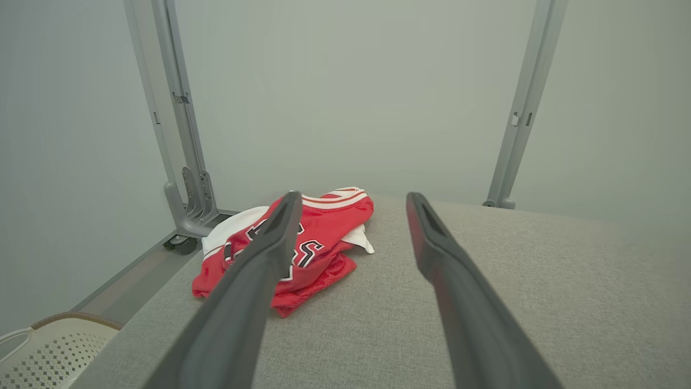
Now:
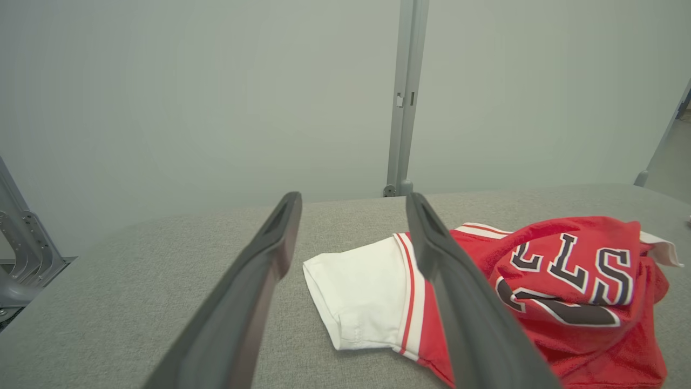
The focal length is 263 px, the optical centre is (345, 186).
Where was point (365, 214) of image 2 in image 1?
[470, 215]
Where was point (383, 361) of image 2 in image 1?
hidden
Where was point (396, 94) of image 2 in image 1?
[512, 113]
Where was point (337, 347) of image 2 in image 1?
hidden
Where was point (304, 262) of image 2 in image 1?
hidden
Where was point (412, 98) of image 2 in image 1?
[528, 119]
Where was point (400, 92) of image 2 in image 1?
[517, 112]
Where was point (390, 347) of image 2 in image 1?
hidden
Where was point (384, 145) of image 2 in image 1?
[491, 161]
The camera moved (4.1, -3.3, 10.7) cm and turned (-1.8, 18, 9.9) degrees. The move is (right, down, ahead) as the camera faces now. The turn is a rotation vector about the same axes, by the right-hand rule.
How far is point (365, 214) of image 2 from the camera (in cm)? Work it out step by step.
Same point in image 1: (470, 215)
Lens distortion: small
With the camera's turn undone = (470, 215) rotated by (1.8, -18, -9.9) degrees = (382, 191)
Disparity in y = 191 - 214 = -23 px
Pixels from centre = 191 - 186 = 5 px
Depth = (focal length * move down - pixels from centre * move ahead) / disparity = (263 * (-3.3) - 5 * 10.7) / (-23) = (-867.9 - 53.5) / (-23) = -921.4 / (-23) = 40.1 cm
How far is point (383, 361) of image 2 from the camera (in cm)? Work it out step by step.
Same point in image 1: hidden, so can't triangulate
Depth by eye: about 20.8 cm
